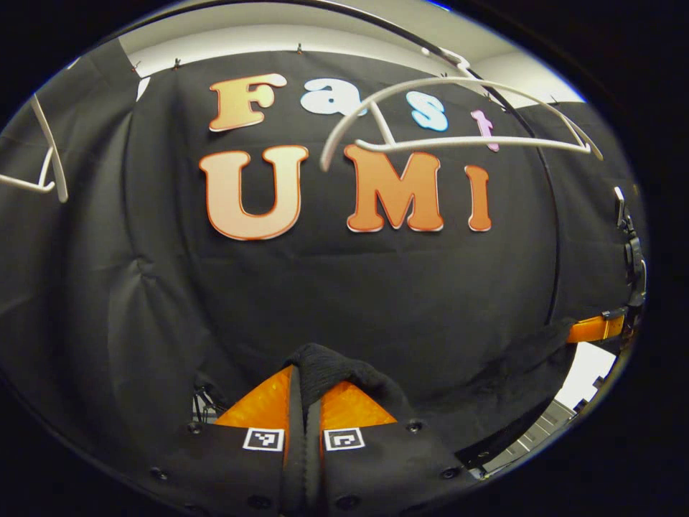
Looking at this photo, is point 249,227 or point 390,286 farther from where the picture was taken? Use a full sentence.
Comparing point 390,286 and point 249,227, the more distant object is point 390,286.
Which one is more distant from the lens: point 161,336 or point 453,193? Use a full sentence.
In terms of distance to the camera, between point 161,336 and point 453,193 the larger belongs to point 453,193.
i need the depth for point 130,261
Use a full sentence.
The range from the camera to point 130,261 is 0.433 m.
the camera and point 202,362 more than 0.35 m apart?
Yes
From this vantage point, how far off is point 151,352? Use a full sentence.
From the lens, point 151,352 is about 0.446 m away.
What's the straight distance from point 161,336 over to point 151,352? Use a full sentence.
A straight line from point 161,336 to point 151,352 would be 0.072 m long.
